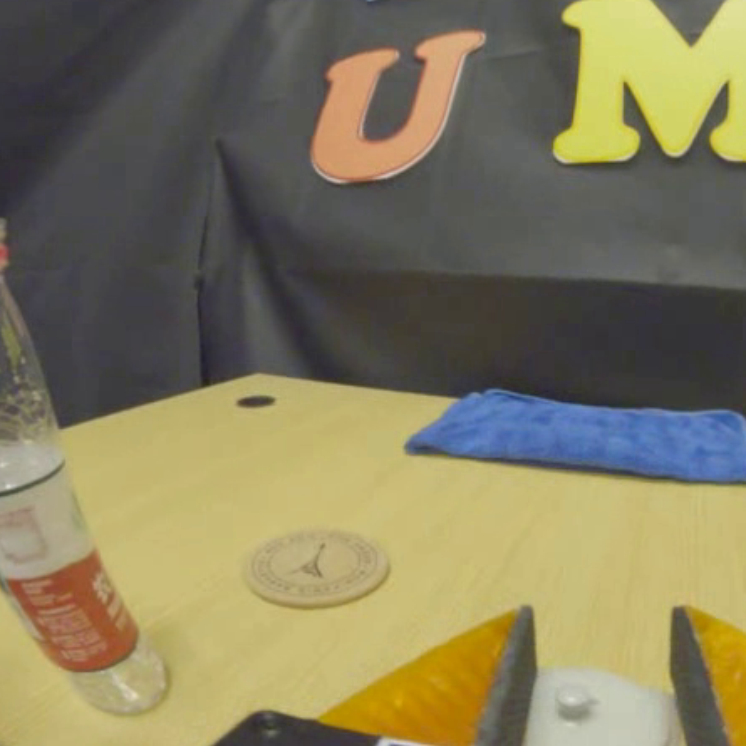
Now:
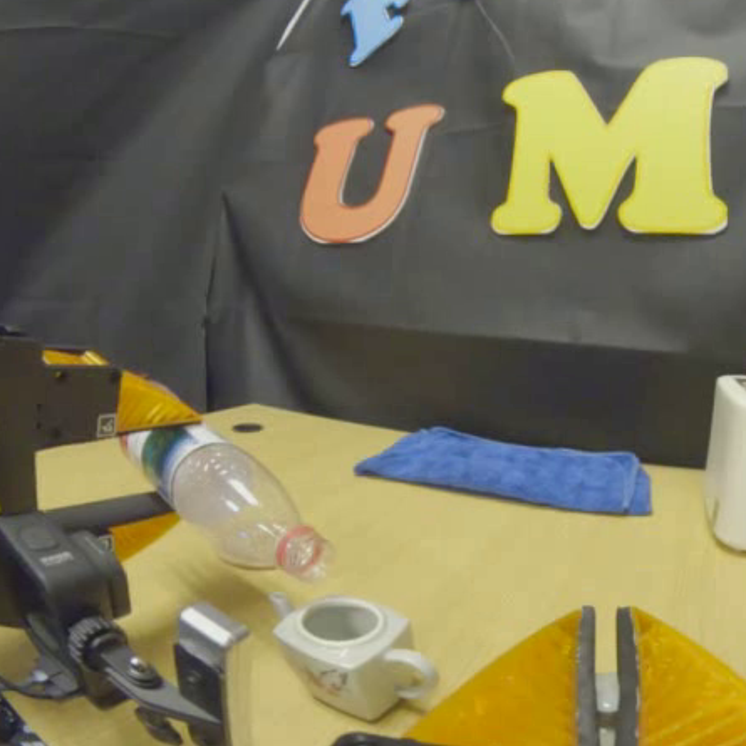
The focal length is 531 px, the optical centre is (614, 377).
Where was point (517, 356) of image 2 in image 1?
[591, 302]
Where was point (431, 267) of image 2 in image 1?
[478, 203]
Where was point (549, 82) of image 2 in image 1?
[617, 3]
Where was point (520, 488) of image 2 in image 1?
[628, 457]
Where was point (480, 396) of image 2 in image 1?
[543, 351]
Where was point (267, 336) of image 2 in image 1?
[270, 293]
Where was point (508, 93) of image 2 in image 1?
[568, 14]
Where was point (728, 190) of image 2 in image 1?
out of view
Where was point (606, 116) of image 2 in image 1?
[688, 38]
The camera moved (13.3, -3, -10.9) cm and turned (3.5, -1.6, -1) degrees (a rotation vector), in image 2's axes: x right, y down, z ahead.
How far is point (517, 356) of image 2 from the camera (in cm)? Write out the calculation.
Match in image 1: (591, 302)
Lens distortion: too large to triangulate
Depth by eye ≈ 76.3 cm
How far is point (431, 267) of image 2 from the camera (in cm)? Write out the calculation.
Match in image 1: (478, 203)
Lens distortion: too large to triangulate
Depth by eye ≈ 80.5 cm
